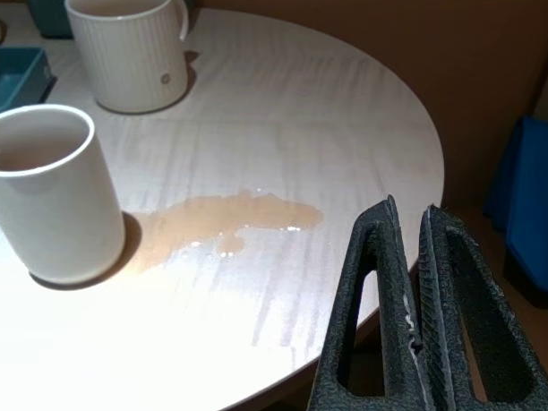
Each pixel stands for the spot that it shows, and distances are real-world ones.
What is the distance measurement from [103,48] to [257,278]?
10.55 inches

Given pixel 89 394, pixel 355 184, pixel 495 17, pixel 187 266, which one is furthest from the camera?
pixel 495 17

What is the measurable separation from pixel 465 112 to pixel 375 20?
20.8 centimetres

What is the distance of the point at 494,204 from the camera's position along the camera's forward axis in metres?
0.855

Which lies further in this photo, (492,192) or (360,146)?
(492,192)

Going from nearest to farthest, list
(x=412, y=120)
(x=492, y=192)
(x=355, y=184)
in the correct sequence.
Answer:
(x=355, y=184) < (x=412, y=120) < (x=492, y=192)

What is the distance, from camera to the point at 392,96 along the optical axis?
59.4 cm

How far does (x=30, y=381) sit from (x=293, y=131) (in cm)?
30.6

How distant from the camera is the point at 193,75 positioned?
64.5 cm

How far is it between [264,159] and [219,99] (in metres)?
0.116

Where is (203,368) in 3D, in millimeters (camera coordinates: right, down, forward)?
(-42, 100, 358)

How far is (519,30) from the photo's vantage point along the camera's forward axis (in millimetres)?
775

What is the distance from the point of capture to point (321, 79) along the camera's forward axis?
62.9cm

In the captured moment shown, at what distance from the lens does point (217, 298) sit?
0.400 metres

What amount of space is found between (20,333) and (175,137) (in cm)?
22.9

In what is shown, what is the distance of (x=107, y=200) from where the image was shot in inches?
15.91

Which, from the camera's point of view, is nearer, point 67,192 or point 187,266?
point 67,192

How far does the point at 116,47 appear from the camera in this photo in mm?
541

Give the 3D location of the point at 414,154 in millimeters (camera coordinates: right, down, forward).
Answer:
(126, -46, 511)

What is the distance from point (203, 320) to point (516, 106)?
26.40 inches

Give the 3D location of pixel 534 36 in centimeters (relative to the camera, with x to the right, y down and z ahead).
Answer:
(36.5, -24.0, 77.9)

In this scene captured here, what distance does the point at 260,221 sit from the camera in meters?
0.457

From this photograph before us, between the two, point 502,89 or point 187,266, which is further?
point 502,89
